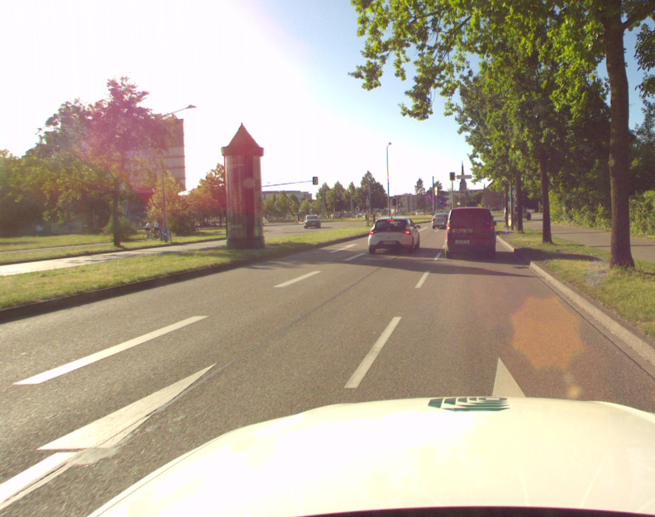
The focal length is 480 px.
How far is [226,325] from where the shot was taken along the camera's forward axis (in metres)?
7.75

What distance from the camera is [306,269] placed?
1485 centimetres

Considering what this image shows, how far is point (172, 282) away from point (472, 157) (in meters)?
22.5

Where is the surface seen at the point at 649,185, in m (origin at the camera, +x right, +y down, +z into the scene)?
(16.85, -3.64, 22.02)

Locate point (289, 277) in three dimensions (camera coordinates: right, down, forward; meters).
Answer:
(-0.81, 0.45, 12.98)

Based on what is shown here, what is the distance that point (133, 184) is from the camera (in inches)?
1440

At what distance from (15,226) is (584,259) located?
8676cm

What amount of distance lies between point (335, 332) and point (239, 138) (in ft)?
54.6

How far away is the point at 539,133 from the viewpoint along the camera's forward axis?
54.4ft

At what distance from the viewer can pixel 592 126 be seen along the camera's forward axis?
15.8m

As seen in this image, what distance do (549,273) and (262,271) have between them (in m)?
8.09

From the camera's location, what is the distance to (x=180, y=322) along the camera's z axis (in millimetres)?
8092

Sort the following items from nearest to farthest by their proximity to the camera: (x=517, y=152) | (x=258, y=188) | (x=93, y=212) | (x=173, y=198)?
1. (x=517, y=152)
2. (x=258, y=188)
3. (x=173, y=198)
4. (x=93, y=212)

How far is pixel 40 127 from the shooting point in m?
33.1

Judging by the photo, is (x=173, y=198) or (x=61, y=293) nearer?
(x=61, y=293)

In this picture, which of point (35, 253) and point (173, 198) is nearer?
point (35, 253)

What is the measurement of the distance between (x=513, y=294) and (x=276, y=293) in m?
4.73

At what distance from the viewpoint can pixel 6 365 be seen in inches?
253

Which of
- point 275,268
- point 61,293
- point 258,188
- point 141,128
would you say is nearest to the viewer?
point 61,293

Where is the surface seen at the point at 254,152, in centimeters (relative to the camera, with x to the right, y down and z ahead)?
(-287, -446, 2174)

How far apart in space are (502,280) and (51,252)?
31.5 m

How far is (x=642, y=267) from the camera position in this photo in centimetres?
990
